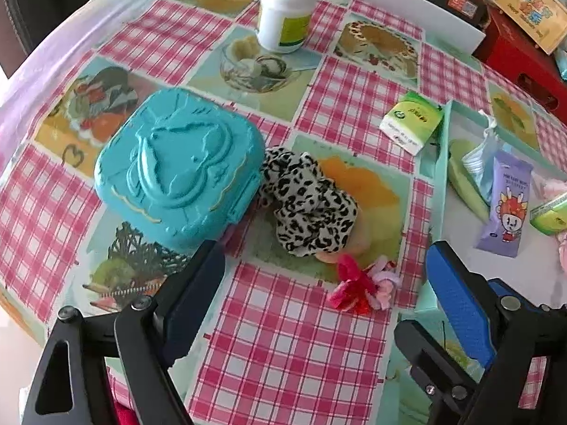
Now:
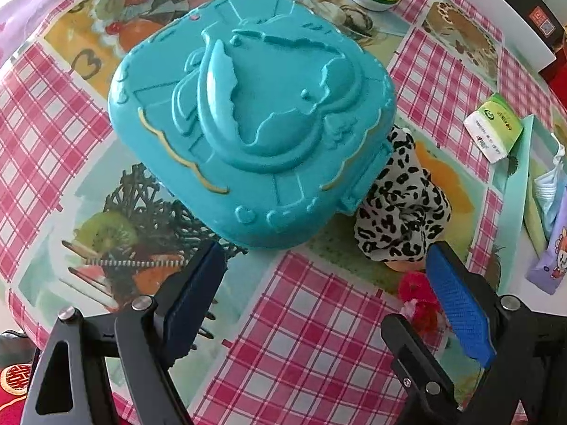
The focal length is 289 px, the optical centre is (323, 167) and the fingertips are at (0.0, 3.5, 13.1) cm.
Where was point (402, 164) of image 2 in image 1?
[297, 181]
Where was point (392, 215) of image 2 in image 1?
[295, 219]
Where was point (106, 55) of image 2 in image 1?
[86, 146]
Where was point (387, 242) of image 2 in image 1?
[301, 240]
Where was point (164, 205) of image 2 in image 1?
[148, 246]
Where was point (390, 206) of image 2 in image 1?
[291, 213]
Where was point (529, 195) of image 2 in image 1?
[454, 173]
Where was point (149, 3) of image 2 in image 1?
[107, 98]
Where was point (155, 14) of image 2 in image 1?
[113, 107]
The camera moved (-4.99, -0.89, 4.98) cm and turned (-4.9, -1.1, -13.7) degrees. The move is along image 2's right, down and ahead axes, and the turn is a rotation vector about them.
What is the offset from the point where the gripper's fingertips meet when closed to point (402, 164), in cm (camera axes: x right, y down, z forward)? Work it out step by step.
In image 1: (297, 181)
Lens distortion: small
With the camera's turn undone = (297, 181) rotated by (4.9, 1.1, 13.7) degrees = (303, 151)
Disparity in x = 303 − 402 = -99 px
Pixels from centre = 303 − 323 = -20 px
Depth = (focal length × move right − pixels from centre × move ahead) ÷ disparity = (289 × (-4.99) − (-20) × 4.98) ÷ (-99) = (-1442.11 − (-99.6)) ÷ (-99) = -1342.51 ÷ (-99) = 13.6 cm
Right of the camera = (x − centre x) × depth ÷ focal length = (402 − 323) × 13.6 ÷ 289 = 3.7 cm
Down from the camera = (y − centre y) × depth ÷ focal length = (164 − 167) × 13.6 ÷ 289 = -0.1 cm
From the fingertips = (right, down, depth) − fingertips = (3.7, -0.1, 13.6) − (0.0, 3.5, 13.1) = (3.7, -3.6, 0.5) cm
Between the fingers? no
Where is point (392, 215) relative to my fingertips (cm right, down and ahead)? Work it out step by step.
In image 1: (295, 219)
Lens distortion: small
With the camera's turn undone = (295, 219) rotated by (4.9, 1.1, 13.7) degrees = (292, 187)
Disparity in x = 292 − 392 = -100 px
Pixels from centre = 292 − 323 = -31 px
Depth = (focal length × move right − pixels from centre × move ahead) ÷ disparity = (289 × (-4.99) − (-31) × 4.98) ÷ (-100) = (-1442.11 − (-154.38)) ÷ (-100) = -1287.73 ÷ (-100) = 12.9 cm
Right of the camera = (x − centre x) × depth ÷ focal length = (392 − 323) × 12.9 ÷ 289 = 3.1 cm
Down from the camera = (y − centre y) × depth ÷ focal length = (215 − 167) × 12.9 ÷ 289 = 2.1 cm
From the fingertips = (right, down, depth) − fingertips = (3.1, 2.1, 12.9) − (0.0, 3.5, 13.1) = (3.1, -1.4, -0.2) cm
Between the fingers? maybe
